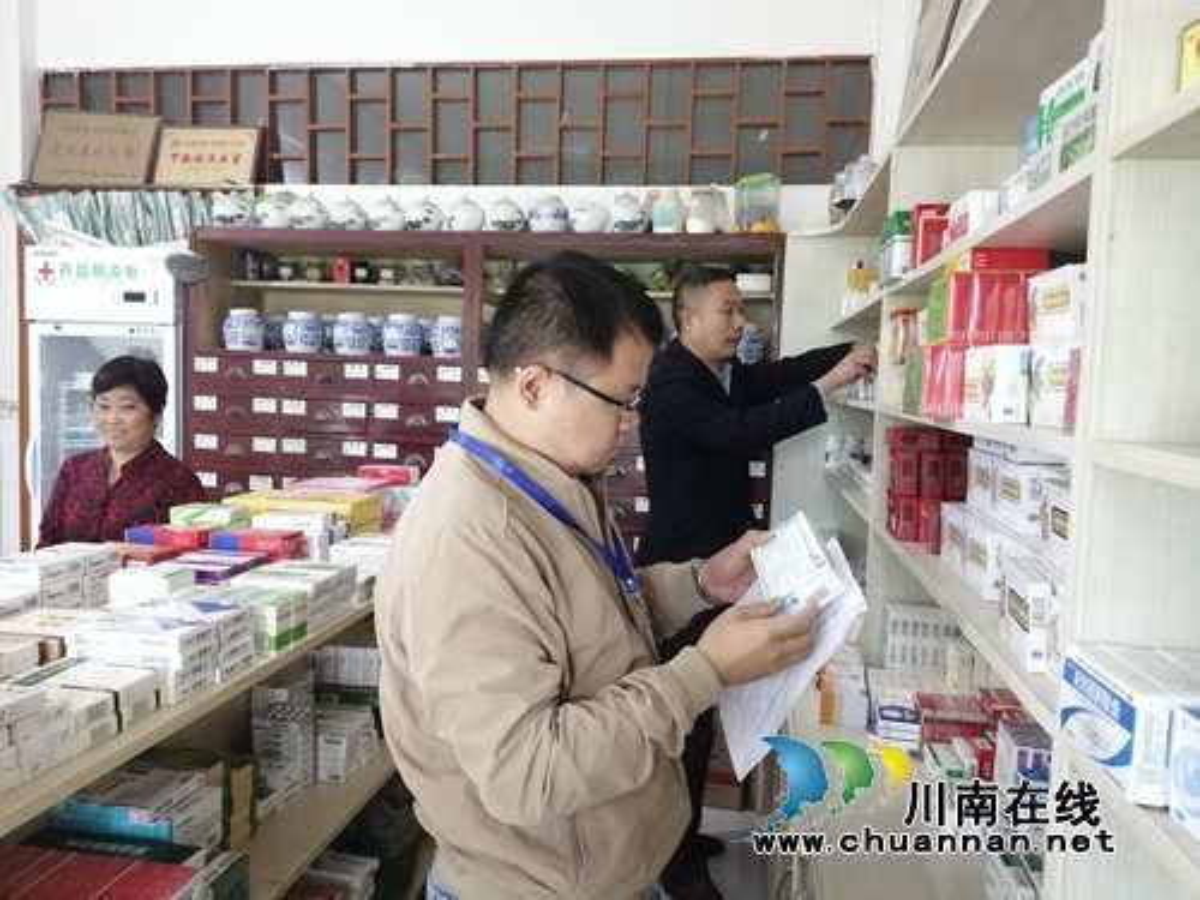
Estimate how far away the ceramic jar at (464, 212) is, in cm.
327.8
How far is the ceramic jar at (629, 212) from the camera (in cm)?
318.8
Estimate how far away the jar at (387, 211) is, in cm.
332.3
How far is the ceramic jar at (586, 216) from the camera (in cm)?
321.1
